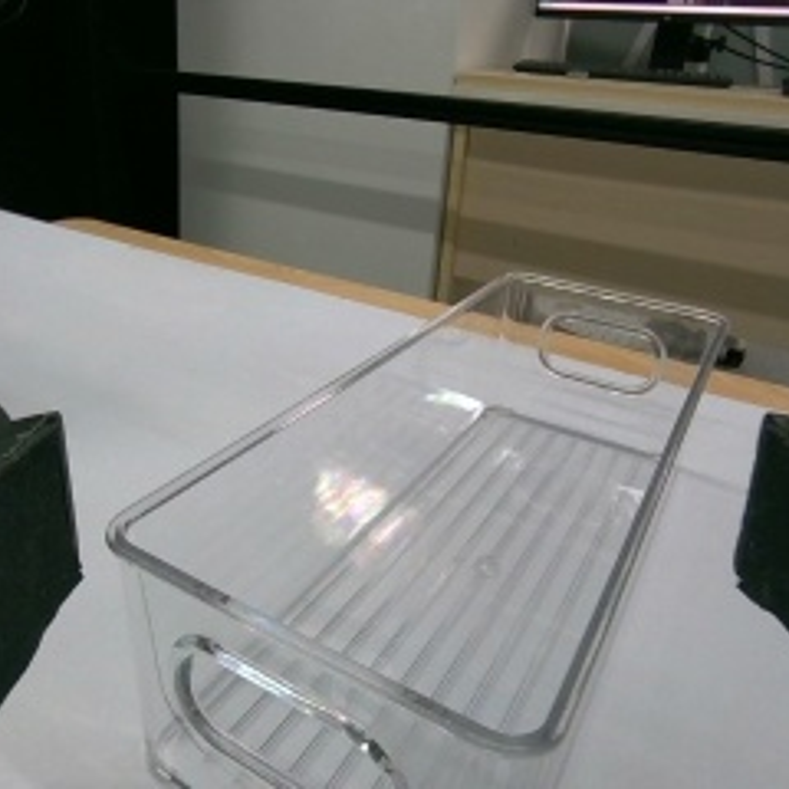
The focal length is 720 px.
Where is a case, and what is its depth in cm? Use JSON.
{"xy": [382, 563], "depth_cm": 25.5}
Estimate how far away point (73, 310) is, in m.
0.468
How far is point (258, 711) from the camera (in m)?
0.184
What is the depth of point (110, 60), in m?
1.516
